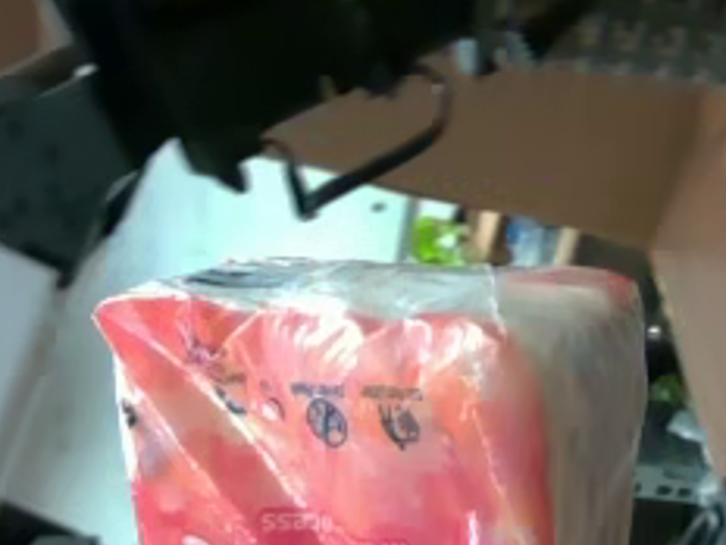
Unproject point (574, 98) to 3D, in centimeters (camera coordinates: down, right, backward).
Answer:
(-15.9, 19.6, -92.6)

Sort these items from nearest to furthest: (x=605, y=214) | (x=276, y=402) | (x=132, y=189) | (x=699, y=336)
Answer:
(x=276, y=402), (x=132, y=189), (x=699, y=336), (x=605, y=214)

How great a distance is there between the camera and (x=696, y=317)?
0.784 meters

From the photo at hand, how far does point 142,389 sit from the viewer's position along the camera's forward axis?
11.6cm

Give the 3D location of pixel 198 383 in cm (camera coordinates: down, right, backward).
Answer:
(1.2, -1.7, -11.1)

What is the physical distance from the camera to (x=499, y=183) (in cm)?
96.7

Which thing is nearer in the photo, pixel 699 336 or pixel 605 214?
pixel 699 336

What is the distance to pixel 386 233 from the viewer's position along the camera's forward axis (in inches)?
106.38

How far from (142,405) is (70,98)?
0.260 meters

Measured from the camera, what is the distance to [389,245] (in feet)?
8.845

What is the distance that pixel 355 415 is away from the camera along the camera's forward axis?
9.8cm

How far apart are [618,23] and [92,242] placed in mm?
300

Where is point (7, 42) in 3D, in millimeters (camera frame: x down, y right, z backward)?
(-203, -311, -964)

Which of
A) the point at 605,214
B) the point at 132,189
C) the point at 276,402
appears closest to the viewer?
the point at 276,402

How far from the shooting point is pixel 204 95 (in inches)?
14.16

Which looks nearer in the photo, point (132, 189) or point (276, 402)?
point (276, 402)

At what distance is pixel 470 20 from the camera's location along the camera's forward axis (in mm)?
360

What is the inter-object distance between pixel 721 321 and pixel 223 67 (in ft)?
1.607

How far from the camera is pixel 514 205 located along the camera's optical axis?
3.201 feet

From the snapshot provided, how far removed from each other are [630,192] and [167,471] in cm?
89.4

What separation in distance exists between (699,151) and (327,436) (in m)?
0.835

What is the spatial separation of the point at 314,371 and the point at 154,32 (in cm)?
27.6

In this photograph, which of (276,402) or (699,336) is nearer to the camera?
(276,402)
